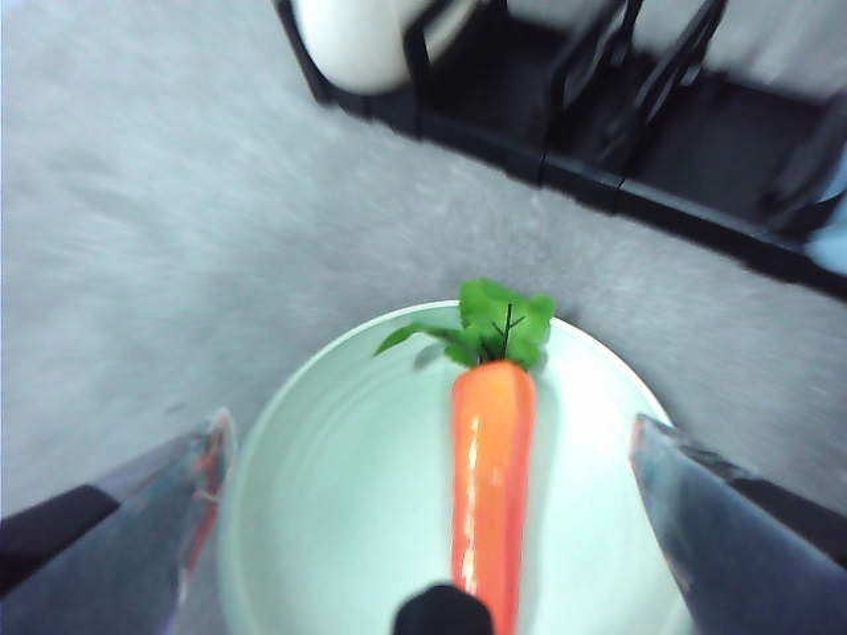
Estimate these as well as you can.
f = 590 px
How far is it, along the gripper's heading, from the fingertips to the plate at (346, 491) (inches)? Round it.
5 inches

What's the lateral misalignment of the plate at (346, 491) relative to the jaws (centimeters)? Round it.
left: 4 centimeters

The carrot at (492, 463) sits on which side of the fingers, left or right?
right

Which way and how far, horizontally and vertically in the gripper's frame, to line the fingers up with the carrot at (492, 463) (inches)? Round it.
right: 1 inch; down: 3 inches

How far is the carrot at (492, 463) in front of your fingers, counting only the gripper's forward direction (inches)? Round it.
3 inches

